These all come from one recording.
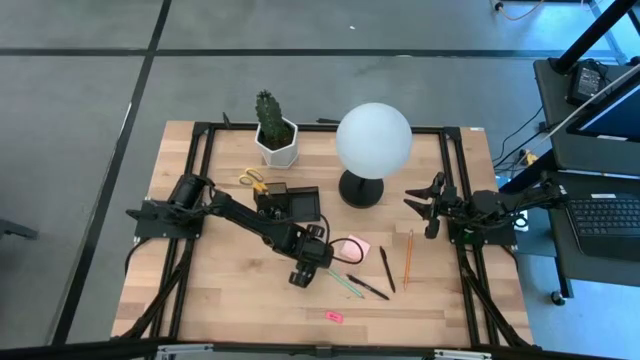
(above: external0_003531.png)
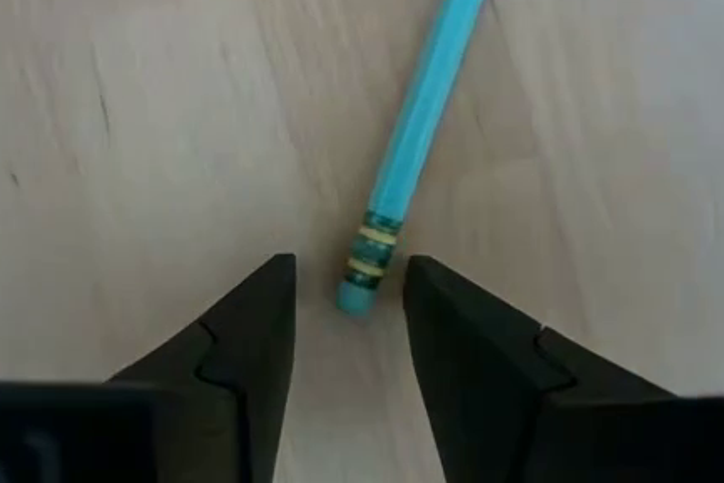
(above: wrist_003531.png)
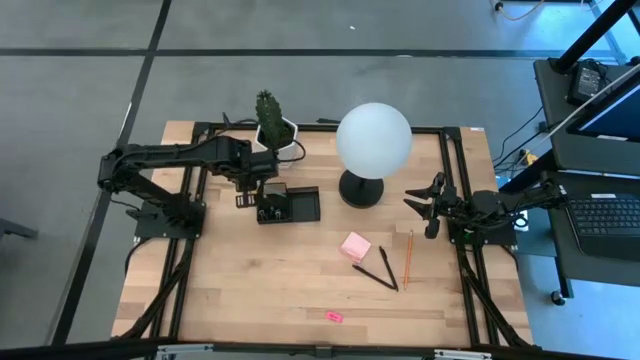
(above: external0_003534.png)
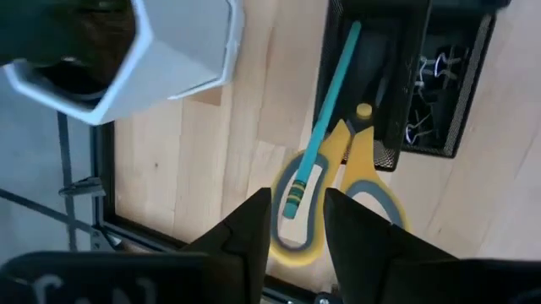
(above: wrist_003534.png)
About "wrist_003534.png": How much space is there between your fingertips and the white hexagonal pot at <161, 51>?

12.3 centimetres.

